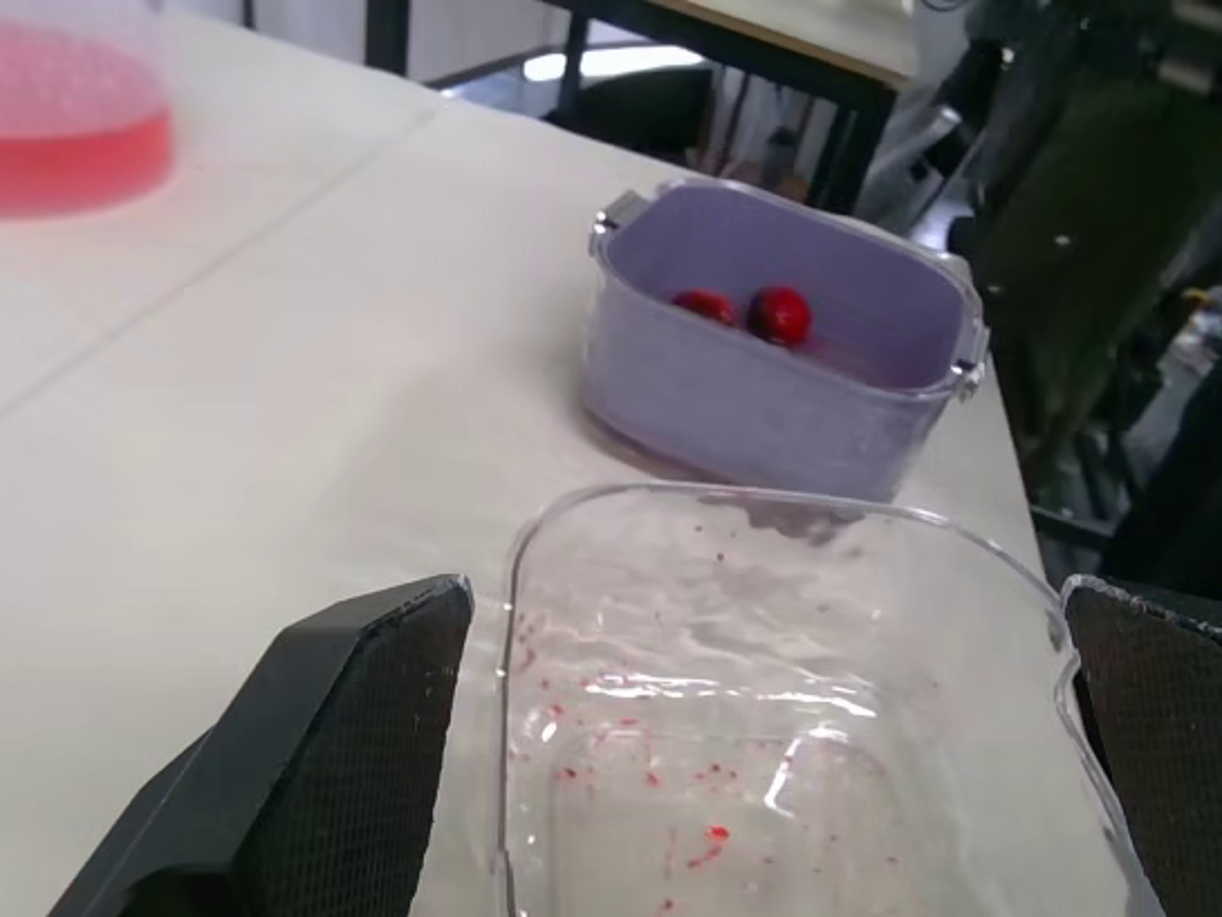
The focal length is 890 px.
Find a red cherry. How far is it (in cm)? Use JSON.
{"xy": [779, 319], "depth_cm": 42.7}
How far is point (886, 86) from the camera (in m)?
1.165
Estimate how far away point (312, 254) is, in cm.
42.2
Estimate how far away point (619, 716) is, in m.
0.264
